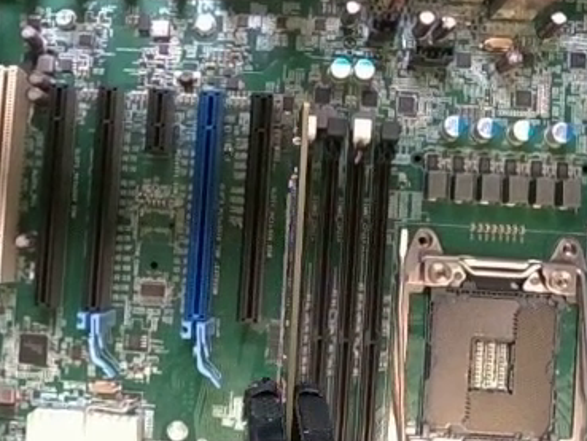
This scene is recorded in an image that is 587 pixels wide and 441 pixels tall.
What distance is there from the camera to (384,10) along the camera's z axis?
25.3cm

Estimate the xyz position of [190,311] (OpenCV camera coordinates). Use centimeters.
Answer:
(-4.0, 3.5, 23.9)

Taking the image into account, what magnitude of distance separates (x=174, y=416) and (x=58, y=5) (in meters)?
0.18

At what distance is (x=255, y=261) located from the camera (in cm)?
24.3

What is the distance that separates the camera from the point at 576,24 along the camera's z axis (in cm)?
26.2

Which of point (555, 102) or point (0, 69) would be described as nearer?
point (0, 69)

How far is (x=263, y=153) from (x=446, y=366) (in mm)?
109

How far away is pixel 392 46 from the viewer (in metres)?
0.26

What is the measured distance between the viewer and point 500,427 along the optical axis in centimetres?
24.8

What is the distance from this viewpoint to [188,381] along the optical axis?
0.811ft

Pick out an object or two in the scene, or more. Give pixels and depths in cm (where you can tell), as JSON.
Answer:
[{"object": "empty processor socket", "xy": [493, 359], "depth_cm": 25.0}, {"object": "ram", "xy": [291, 255]}]

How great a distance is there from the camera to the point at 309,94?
25.6cm

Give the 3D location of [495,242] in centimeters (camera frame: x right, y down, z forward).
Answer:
(7.9, 0.9, 25.4)

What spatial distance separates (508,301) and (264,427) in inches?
5.84

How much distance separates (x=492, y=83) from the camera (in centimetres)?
25.8

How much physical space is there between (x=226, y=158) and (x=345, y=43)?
2.63 inches

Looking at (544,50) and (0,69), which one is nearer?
(0,69)
